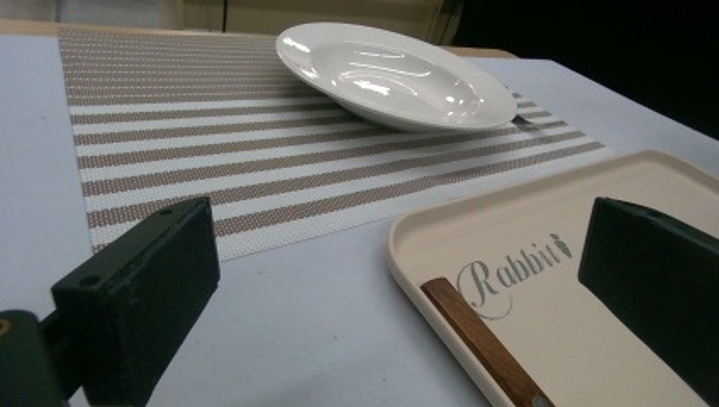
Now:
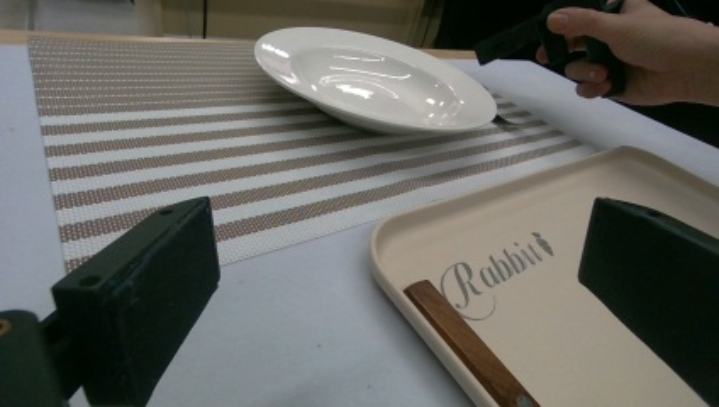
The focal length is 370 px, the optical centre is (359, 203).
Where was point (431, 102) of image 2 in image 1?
[450, 100]
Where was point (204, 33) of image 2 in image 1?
[223, 27]
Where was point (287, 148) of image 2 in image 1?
[306, 142]
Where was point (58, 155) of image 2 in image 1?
[86, 143]
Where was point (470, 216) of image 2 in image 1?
[488, 215]
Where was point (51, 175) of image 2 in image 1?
[80, 163]
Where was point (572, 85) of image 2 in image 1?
[594, 86]
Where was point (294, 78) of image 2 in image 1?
[314, 73]
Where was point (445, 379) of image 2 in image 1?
[459, 376]
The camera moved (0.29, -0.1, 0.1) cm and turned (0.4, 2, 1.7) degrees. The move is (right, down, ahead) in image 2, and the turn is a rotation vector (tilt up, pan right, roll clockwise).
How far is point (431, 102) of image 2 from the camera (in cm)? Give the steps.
Match in image 1: (450, 100)
Lens distortion: small
Without the rotation = (450, 100) rotated by (-0.4, -2, -1.7) degrees = (433, 101)
Shift in x = 433 − 431 = 2 px, too small to triangulate
Estimated depth ≈ 35.8 cm
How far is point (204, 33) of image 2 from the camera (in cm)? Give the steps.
Match in image 1: (223, 27)
Lens distortion: small
Without the rotation = (223, 27) rotated by (-0.4, -2, -1.7) degrees = (203, 32)
Shift in x = 203 − 204 = -1 px, too small to triangulate
Estimated depth ≈ 136.7 cm
